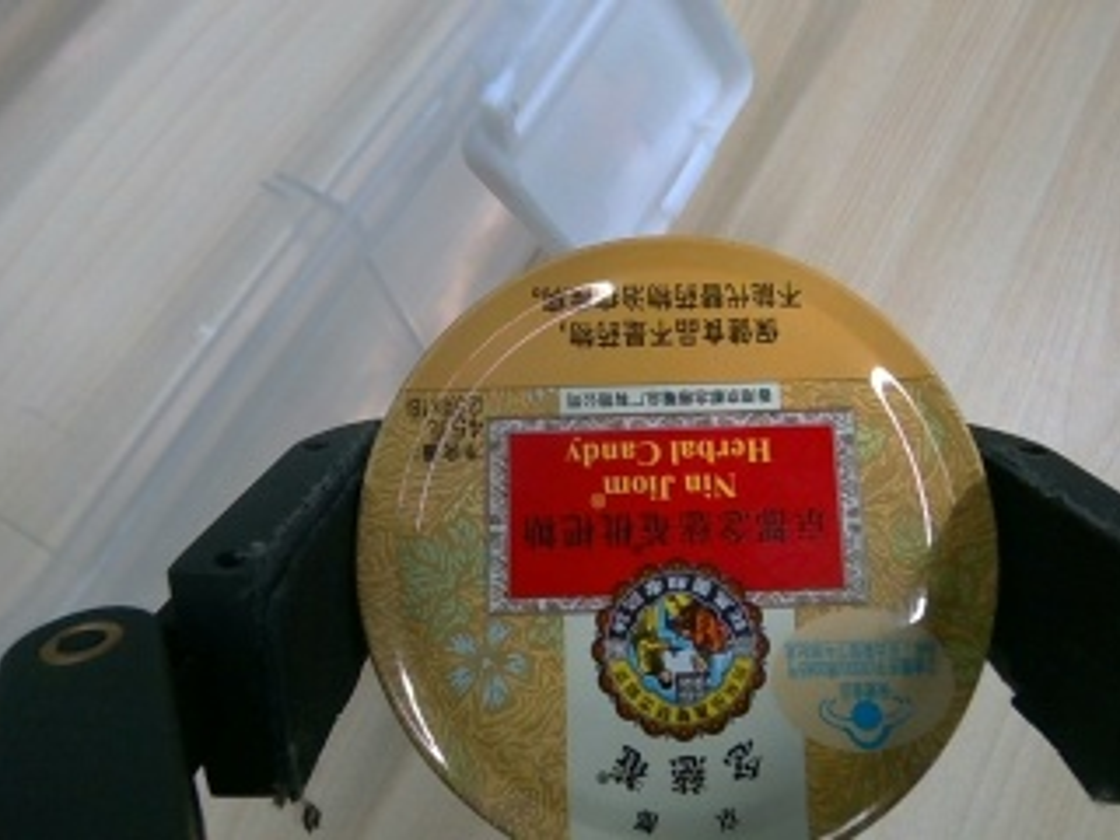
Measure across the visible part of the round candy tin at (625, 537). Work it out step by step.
Actual size ≈ 6.5 cm
Edge pixels: (362, 537), (992, 537)
Size in the image = 992 - 362 = 630 px
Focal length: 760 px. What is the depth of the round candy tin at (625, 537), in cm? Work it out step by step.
Distance from the camera = focal length · actual size / size in the image = 760 · 6.5 / 630 = 7.8 cm
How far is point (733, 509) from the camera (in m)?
0.08
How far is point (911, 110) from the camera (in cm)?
24.5
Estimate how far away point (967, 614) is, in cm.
7.6
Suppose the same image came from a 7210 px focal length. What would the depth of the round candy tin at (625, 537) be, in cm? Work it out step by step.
Distance from the camera = focal length · actual size / size in the image = 7210 · 6.5 / 630 = 74.4 cm
